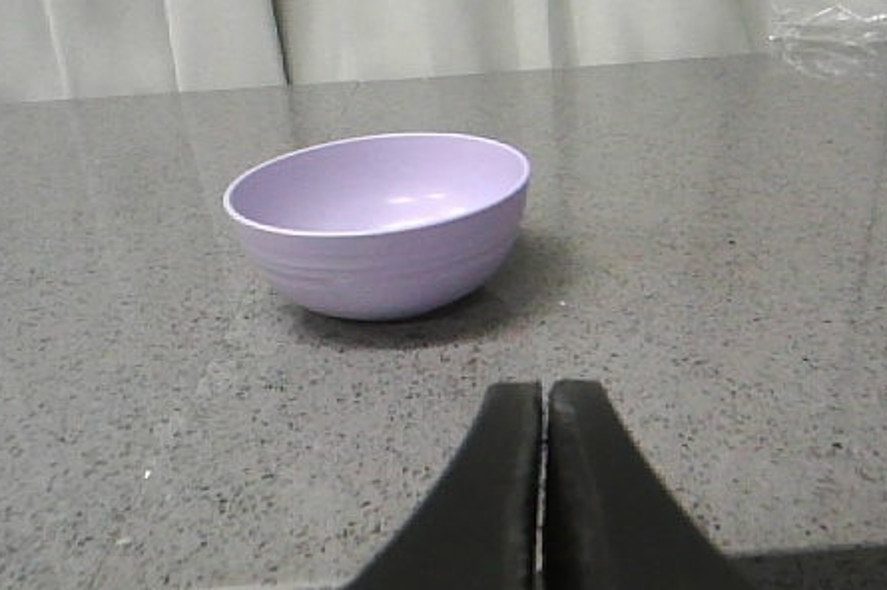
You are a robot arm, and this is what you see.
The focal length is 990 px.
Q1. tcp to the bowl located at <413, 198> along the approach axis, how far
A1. 36.7cm

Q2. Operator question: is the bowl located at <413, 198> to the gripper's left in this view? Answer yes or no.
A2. yes

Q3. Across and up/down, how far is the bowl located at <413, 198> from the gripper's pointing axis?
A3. left by 6.3cm, down by 10.2cm

